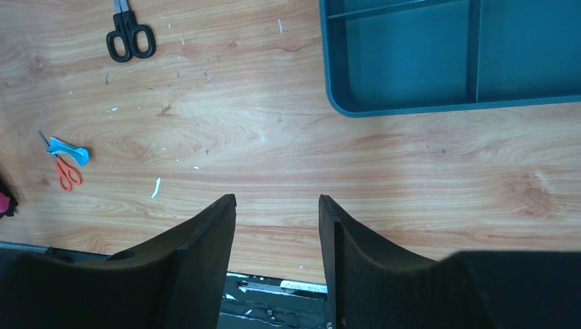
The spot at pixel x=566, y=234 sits 23.8 centimeters from the camera.
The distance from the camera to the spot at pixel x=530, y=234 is 24.7 centimeters.
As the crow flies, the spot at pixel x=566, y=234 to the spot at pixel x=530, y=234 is 2.4 centimeters.
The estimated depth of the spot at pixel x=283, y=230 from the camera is 32.5 centimeters.
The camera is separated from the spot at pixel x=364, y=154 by 27.1 centimeters.
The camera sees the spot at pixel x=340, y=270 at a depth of 8.6 centimeters.
